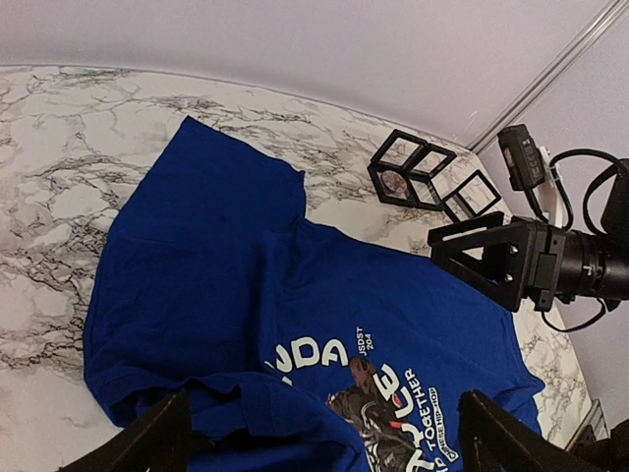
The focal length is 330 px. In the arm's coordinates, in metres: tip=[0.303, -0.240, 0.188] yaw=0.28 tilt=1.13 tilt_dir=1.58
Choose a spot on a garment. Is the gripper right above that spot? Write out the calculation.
Garment: pixel (328, 349)
Where the gripper would land: (240, 429)
Offset right in the image ≈ 0.100 m
Offset up in the image ≈ 0.087 m
Image right, in the arm's axes = (cos(yaw), sin(yaw)) = (cos(0.28), sin(0.28)) = (0.961, 0.276)
Image up, in the arm's axes = (-sin(yaw), cos(yaw)) = (-0.276, 0.961)
Move = offset right × image right + offset up × image up = 0.100 × (0.961, 0.276) + 0.087 × (-0.276, 0.961) = (0.072, 0.111) m
Target = tip + move = (0.303, -0.240) + (0.072, 0.111) = (0.375, -0.129) m
Length of the move = √(0.072² + 0.111²) = 0.132 m
Lined up (within 0.02 m)? 0.132 ≥ 0.02, so no
